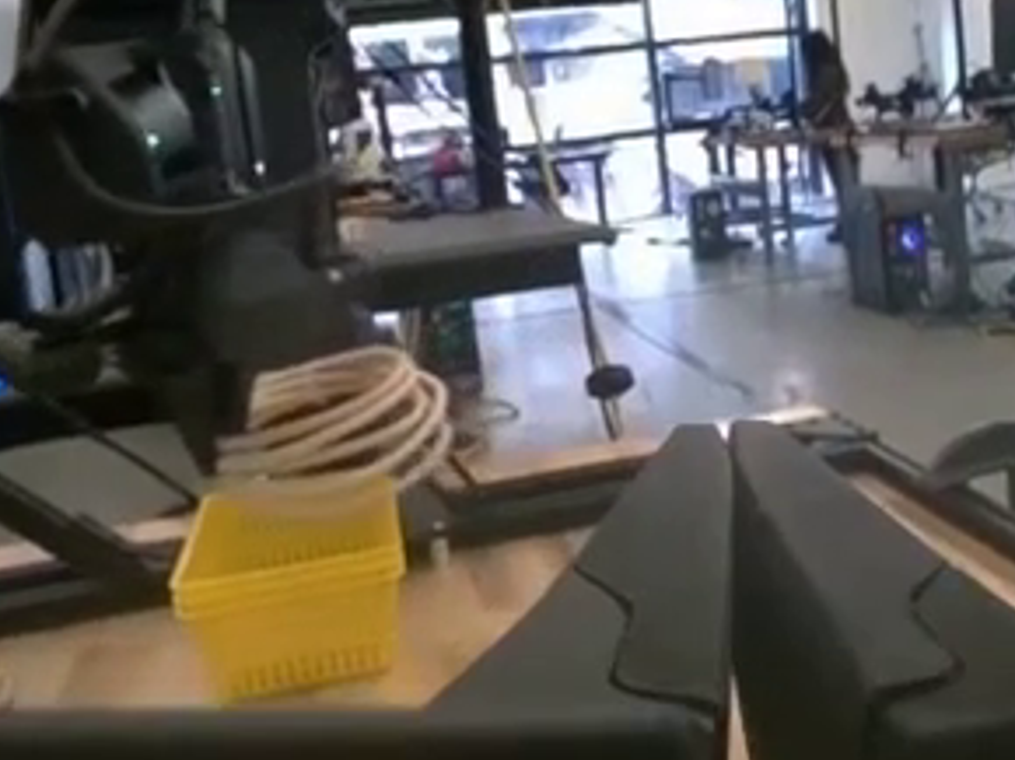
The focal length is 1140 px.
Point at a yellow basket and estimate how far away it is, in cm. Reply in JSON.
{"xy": [285, 583], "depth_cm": 56.8}
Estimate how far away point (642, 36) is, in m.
5.472
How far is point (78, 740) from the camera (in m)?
0.035
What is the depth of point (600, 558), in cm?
7.6
